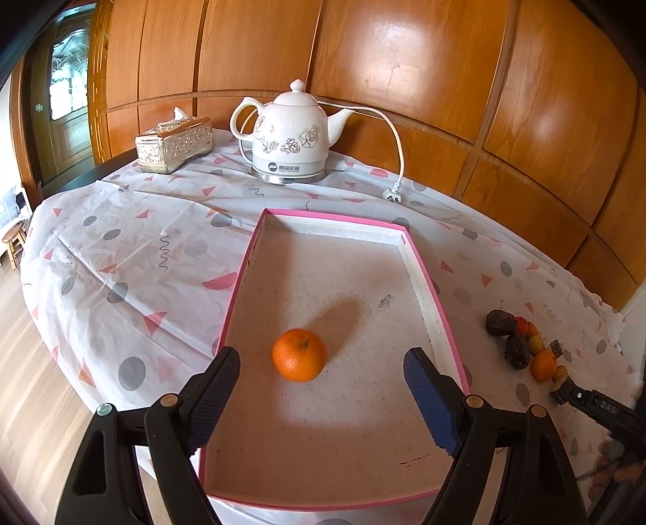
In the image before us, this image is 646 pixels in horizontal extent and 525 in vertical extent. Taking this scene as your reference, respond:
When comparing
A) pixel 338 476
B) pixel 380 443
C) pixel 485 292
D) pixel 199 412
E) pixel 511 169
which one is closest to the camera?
pixel 199 412

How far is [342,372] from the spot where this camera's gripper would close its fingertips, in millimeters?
72

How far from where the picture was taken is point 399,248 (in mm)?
319

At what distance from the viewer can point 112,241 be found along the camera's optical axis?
0.846 ft

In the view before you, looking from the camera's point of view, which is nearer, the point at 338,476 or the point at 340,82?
the point at 338,476

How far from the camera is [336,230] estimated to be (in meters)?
0.315

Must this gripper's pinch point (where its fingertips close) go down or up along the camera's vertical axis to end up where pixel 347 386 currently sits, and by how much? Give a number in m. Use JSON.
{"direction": "down", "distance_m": 0.048}

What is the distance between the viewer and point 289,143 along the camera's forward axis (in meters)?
0.371

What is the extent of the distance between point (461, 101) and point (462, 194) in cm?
20.8

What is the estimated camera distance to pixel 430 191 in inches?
18.16

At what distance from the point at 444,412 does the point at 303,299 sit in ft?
0.593

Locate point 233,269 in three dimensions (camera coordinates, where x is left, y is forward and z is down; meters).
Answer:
(0.094, 0.255, -0.012)

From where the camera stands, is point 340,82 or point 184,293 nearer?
point 184,293

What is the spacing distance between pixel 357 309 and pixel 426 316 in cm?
7.4

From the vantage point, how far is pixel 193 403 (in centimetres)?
6.7

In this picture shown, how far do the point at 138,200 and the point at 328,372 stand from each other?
1.387ft

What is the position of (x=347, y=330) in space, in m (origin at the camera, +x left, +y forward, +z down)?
(-0.024, 0.218, 0.045)

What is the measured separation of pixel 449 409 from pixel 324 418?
0.384 feet

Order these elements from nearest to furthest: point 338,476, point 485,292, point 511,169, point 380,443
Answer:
point 338,476
point 380,443
point 485,292
point 511,169

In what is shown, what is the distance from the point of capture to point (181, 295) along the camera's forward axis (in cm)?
21.8

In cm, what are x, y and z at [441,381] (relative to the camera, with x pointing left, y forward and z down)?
(-4.6, 8.2, 3.8)

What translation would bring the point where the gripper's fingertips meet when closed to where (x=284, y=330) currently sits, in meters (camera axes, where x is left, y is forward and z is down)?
(0.031, 0.078, 0.007)

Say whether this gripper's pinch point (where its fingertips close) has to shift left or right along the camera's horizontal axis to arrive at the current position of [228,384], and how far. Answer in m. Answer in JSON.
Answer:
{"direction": "left", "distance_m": 0.039}

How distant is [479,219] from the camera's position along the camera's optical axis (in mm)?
445

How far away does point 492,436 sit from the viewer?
0.049 meters

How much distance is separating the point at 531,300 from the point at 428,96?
0.433m
